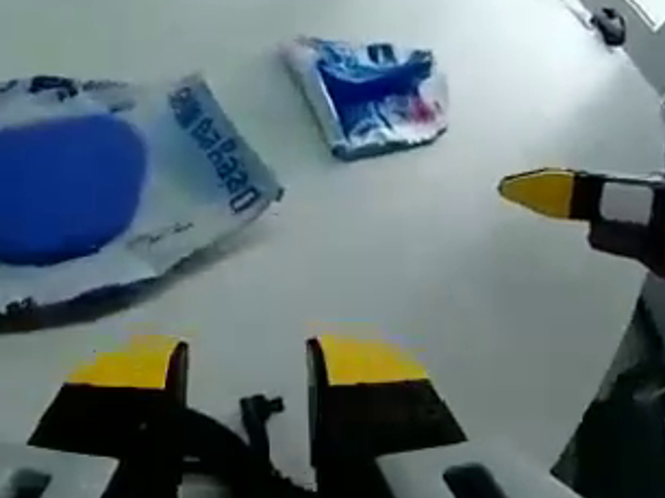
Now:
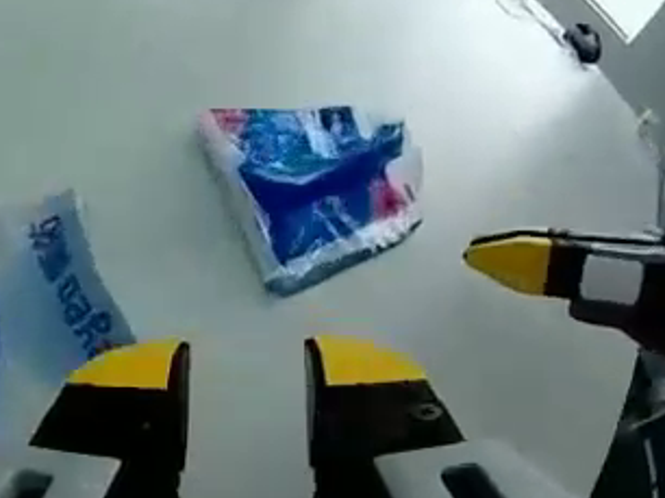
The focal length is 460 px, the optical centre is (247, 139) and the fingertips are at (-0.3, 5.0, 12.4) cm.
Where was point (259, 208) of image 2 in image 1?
[328, 95]
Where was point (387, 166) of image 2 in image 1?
[420, 85]
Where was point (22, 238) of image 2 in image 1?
[164, 100]
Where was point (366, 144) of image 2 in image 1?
[403, 64]
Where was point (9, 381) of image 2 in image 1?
[155, 193]
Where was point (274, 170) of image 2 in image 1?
[340, 69]
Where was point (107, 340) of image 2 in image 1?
[233, 157]
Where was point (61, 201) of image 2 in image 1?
[191, 78]
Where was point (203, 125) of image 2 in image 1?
[283, 46]
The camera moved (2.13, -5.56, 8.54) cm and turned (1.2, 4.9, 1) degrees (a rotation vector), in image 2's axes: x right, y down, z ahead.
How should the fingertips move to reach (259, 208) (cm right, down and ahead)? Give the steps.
Same point in image 1: (328, 95)
Lens distortion: small
Without the rotation = (328, 95) rotated by (-1.2, -4.9, -1) degrees = (287, 104)
Disparity in y = 104 - 208 = -104 px
Pixels from centre = 104 - 139 = -35 px
Depth = (focal length · move down - pixels from centre · move ahead) / disparity = (460 · (-5.56) - (-35) · 8.54) / (-104) = (-2557.6 - (-298.9)) / (-104) = -2258.7 / (-104) = 21.7 cm
Right of the camera = (x - centre x) · depth / focal length = (259 - 247) · 21.7 / 460 = 0.6 cm
Down from the camera = (y - centre y) · depth / focal length = (208 - 139) · 21.7 / 460 = 3.3 cm
Offset = (right, down, depth) - fingertips = (0.6, 3.3, 21.7) - (-0.3, 5.0, 12.4) = (0.9, -1.7, 9.3) cm
Is that point where the fingertips would close? no
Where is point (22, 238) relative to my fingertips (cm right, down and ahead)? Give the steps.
Same point in image 1: (164, 100)
Lens distortion: too large to triangulate
Depth by eye ≈ 16.9 cm
Right of the camera ≈ -9.2 cm
Down from the camera ≈ 4.0 cm
Offset = (right, down, depth) - fingertips = (-9.2, 4.0, 16.9) - (-0.3, 5.0, 12.4) = (-8.9, -1.0, 4.5) cm
Is that point where the fingertips would close? no
